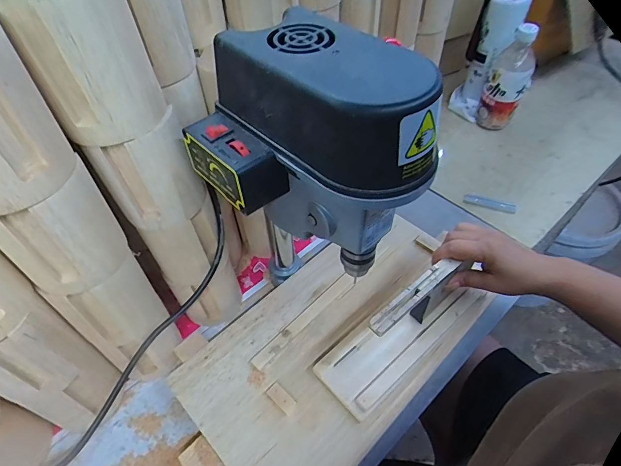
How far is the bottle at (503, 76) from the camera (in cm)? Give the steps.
Edges: (533, 23), (488, 129)
Physical size ≈ 21.6 cm
Apparent size = sqrt((533 - 488)^2 + (129 - 23)^2) = 115 px
Focal length ≈ 380 px
Distance = focal length * physical size / apparent size = 380 * 21.6 / 115 = 71.4 cm
